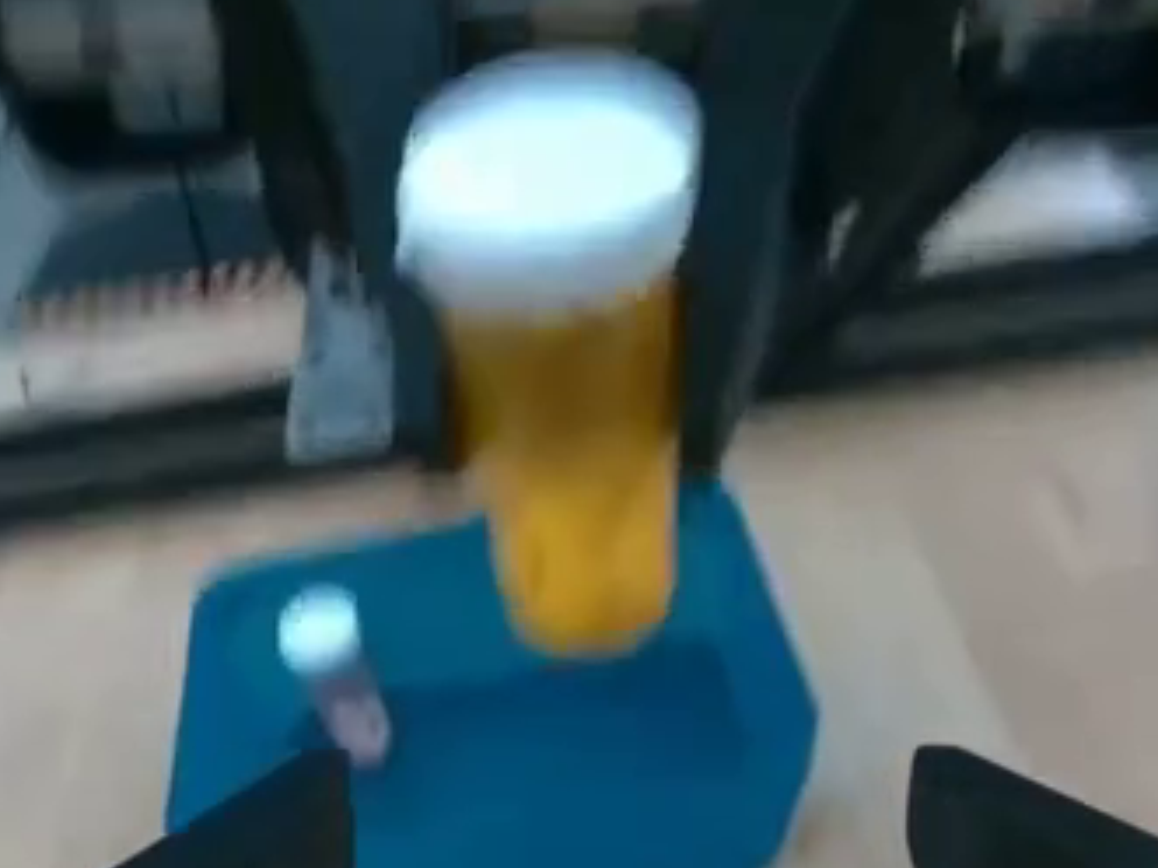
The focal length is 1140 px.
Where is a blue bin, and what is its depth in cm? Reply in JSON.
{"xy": [530, 736], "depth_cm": 40.3}
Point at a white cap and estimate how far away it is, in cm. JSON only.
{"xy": [544, 204], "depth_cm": 9.8}
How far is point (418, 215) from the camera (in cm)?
10.1
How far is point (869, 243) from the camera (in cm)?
46.5
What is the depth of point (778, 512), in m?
0.46
